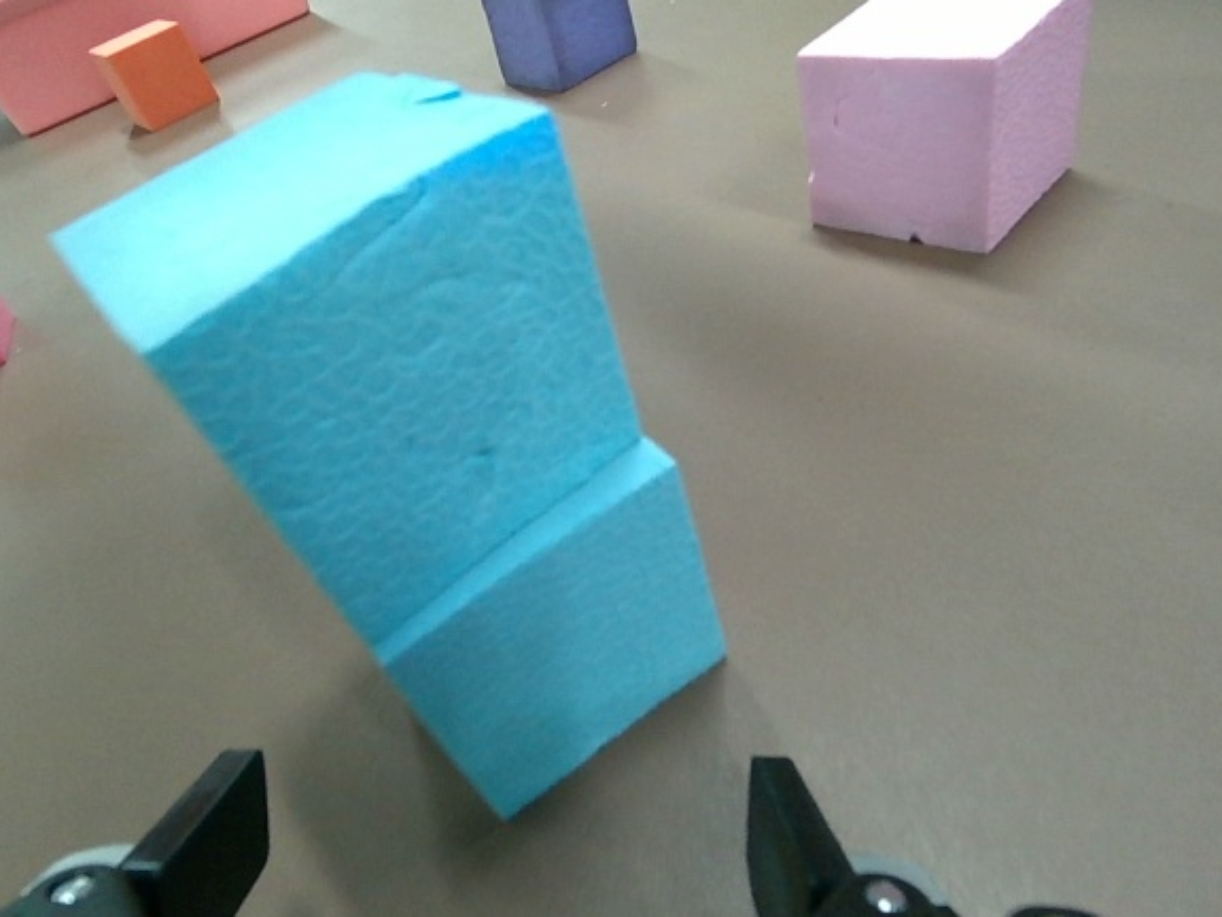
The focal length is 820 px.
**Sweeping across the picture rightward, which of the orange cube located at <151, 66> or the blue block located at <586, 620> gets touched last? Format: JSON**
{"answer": "the blue block"}

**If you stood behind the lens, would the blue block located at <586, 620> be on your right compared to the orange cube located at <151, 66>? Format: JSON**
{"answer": "yes"}

